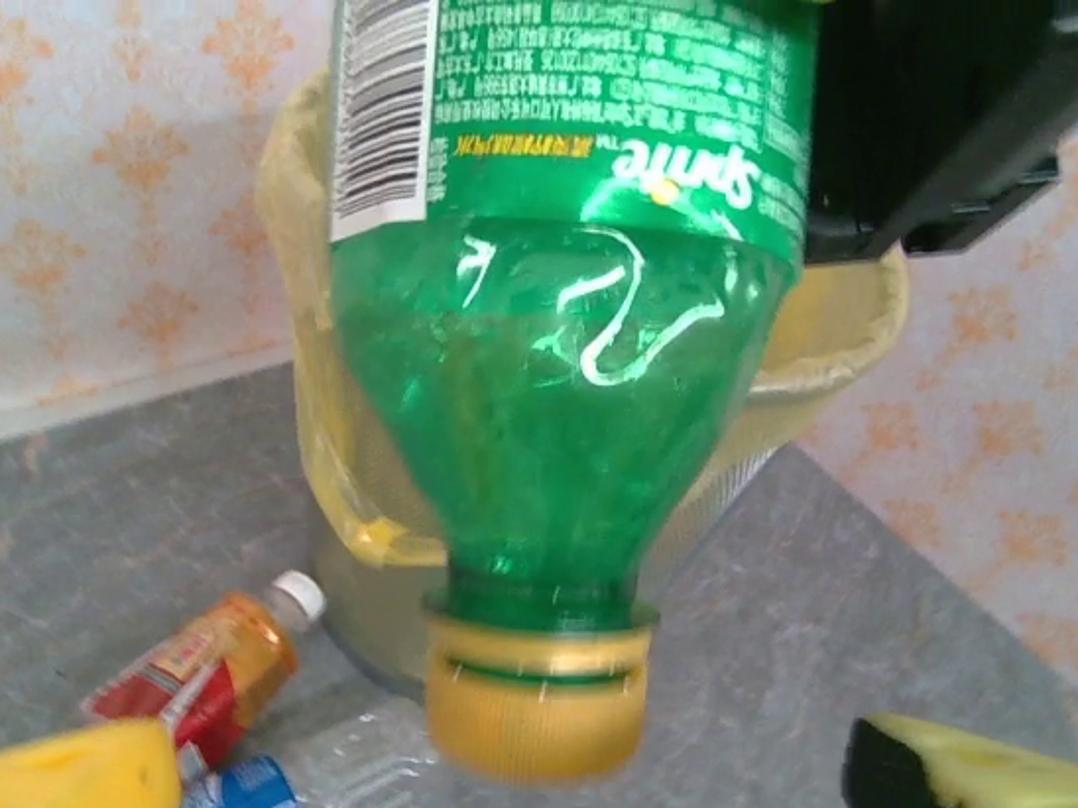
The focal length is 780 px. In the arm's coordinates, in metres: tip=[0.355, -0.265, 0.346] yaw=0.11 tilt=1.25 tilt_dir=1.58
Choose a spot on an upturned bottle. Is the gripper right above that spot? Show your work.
Upturned bottle: at (565, 396)
Spot straight below the gripper: (498, 772)
Error right in the picture ≈ -0.001 m
Error up in the picture ≈ 0.031 m
Picture right, in the arm's axes = (cos(yaw), sin(yaw)) = (cos(0.11), sin(0.11)) = (0.994, 0.110)
Picture up, in the arm's axes = (-sin(yaw), cos(yaw)) = (-0.110, 0.994)
Move = error right × picture right + error up × picture up = -0.001 × (0.994, 0.110) + 0.031 × (-0.110, 0.994) = (-0.004, 0.031) m
Target = tip + move = (0.355, -0.265) + (-0.004, 0.031) = (0.351, -0.234) m
Distance to move = √((-0.004)² + 0.031²) = 0.031 m
Lined up (within 0.02 m)? 0.031 ≥ 0.02, so no
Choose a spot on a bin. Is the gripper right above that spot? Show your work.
Bin: at (313, 374)
Spot straight below the gripper: (498, 772)
Error right in the picture ≈ -0.048 m
Error up in the picture ≈ 0.203 m
Picture right, in the arm's axes = (cos(yaw), sin(yaw)) = (cos(0.11), sin(0.11)) = (0.994, 0.110)
Picture up, in the arm's axes = (-sin(yaw), cos(yaw)) = (-0.110, 0.994)
Move = error right × picture right + error up × picture up = -0.048 × (0.994, 0.110) + 0.203 × (-0.110, 0.994) = (-0.070, 0.197) m
Target = tip + move = (0.355, -0.265) + (-0.070, 0.197) = (0.285, -0.068) m
Distance to move = √((-0.070)² + 0.197²) = 0.209 m
Lined up (within 0.02 m)? 0.209 ≥ 0.02, so no
